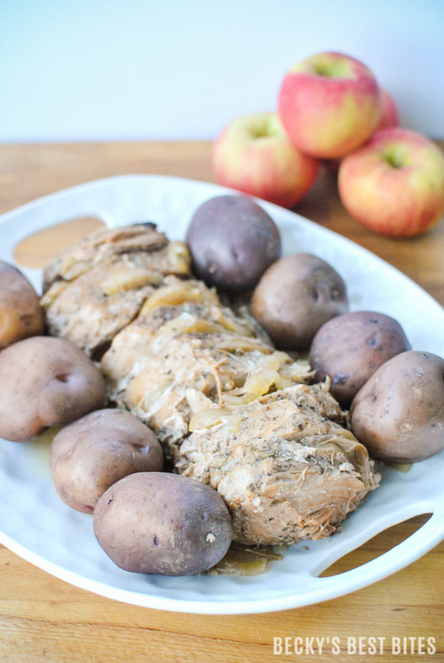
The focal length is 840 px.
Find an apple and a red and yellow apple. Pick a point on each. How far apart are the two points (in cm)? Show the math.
Apple: at (329, 104), depth ≈ 58.6 cm
Red and yellow apple: at (262, 159), depth ≈ 61.3 cm
Gap in the image plane ≈ 5.6 cm
Depth gap = 61.3 − 58.6 = 2.7 cm
Straight-line distance = √(gap in the image plane² + depth gap²) = √(5.6² + 2.7²) = 6.2 cm
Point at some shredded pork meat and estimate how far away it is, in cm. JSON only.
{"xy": [209, 385], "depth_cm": 44.6}
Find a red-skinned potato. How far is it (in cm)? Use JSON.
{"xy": [163, 524], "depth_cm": 39.1}
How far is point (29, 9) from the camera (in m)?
0.634
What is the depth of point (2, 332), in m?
0.485
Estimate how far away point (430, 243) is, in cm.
62.5
